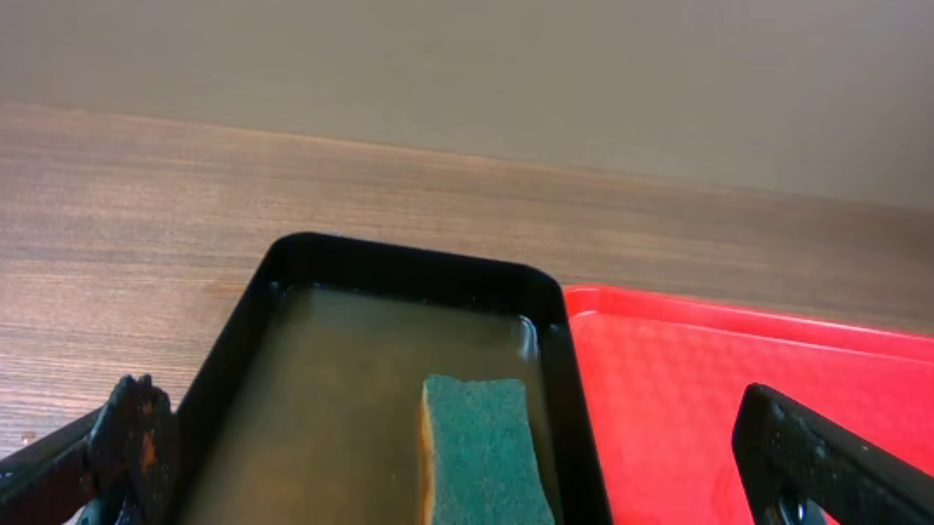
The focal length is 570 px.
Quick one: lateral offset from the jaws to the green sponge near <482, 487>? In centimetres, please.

right: 1.2 centimetres

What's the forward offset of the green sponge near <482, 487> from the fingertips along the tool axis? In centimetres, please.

about 9.5 centimetres

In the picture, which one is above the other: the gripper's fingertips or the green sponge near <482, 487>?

the gripper's fingertips

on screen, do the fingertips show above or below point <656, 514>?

above

